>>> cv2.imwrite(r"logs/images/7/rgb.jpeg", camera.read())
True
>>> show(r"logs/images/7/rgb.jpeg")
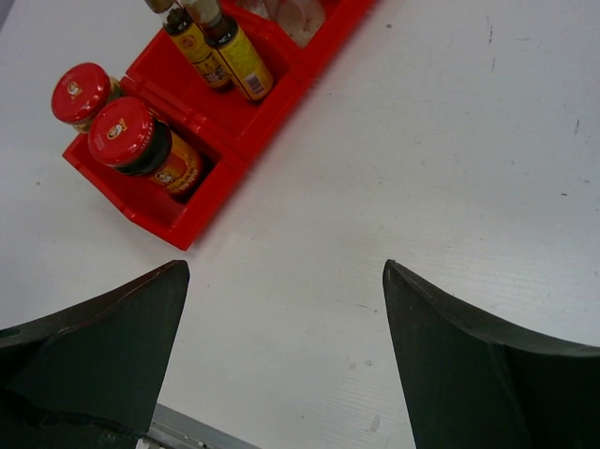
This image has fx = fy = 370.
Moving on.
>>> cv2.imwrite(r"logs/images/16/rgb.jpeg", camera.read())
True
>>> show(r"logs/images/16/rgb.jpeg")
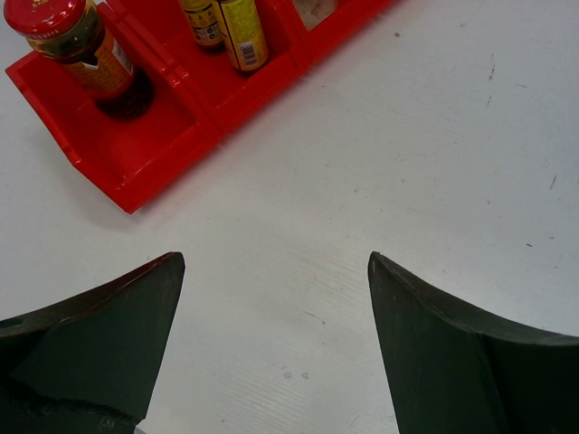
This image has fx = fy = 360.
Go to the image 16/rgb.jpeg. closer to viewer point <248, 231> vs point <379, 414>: point <379, 414>
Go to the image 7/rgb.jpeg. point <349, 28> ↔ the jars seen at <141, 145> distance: 0.271 meters
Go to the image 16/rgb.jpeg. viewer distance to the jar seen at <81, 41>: 0.301 meters
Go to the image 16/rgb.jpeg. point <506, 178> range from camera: 0.342 meters
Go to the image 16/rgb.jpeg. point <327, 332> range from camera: 0.318 meters
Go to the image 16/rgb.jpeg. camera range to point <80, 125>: 0.397 meters
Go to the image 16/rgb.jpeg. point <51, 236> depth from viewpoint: 0.375 meters
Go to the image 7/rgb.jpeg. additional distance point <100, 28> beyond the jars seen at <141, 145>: 0.270 meters
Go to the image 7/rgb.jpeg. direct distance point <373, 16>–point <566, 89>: 0.227 meters
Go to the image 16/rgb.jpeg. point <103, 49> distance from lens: 0.321 meters
